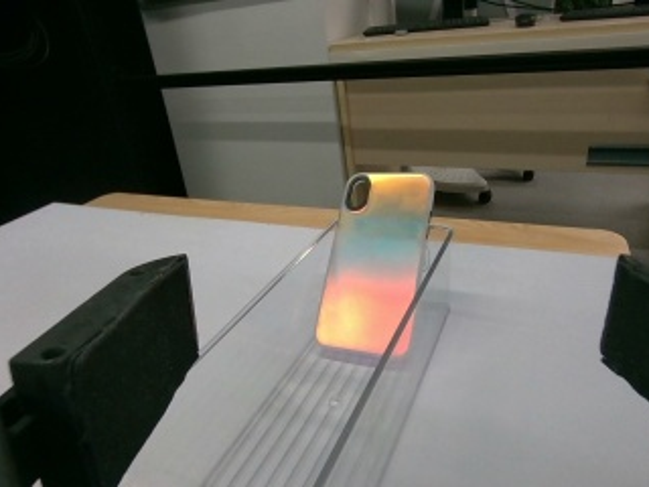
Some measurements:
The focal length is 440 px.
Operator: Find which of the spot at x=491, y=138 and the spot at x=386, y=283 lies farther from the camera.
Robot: The spot at x=491, y=138 is further.
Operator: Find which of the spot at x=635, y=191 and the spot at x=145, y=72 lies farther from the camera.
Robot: The spot at x=635, y=191 is further.
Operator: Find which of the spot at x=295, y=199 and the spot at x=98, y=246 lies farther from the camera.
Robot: The spot at x=295, y=199 is further.
